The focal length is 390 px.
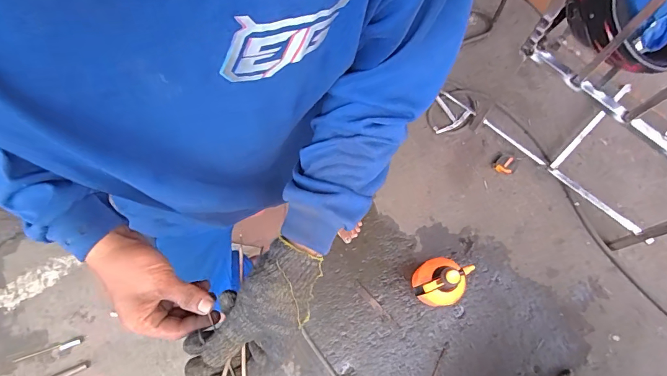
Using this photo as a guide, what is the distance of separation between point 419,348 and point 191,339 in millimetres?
977

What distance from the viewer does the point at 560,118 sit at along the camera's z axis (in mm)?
1319

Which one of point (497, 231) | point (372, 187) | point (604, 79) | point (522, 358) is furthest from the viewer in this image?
point (497, 231)

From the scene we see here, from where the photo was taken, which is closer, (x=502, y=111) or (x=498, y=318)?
(x=498, y=318)

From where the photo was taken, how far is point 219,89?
251 mm

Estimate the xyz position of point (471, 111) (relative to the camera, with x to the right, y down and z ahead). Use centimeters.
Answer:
(48.8, -27.1, 136.3)

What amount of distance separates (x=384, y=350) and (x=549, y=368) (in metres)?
0.480

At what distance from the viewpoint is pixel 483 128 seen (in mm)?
1372

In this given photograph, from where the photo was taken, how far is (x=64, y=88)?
20.6cm

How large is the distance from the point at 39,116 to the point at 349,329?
113.8 centimetres

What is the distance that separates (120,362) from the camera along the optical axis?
1.224m

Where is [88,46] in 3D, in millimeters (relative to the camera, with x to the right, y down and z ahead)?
(-124, -72, 196)

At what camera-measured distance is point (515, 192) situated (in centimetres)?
131.3

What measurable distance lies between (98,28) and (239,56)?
7.1 cm

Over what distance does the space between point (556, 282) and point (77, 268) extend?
157.8cm

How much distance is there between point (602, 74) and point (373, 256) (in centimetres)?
81.0

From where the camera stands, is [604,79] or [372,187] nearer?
[372,187]

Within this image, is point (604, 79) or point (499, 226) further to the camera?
point (499, 226)

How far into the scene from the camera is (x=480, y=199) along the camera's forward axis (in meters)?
1.321

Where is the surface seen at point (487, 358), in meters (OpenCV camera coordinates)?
(0.464, 0.513, 1.161)

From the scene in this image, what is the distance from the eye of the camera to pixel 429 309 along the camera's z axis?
1213 millimetres

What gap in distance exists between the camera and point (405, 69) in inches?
13.83

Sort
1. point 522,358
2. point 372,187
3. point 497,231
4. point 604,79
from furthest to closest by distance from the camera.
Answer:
point 497,231
point 522,358
point 604,79
point 372,187
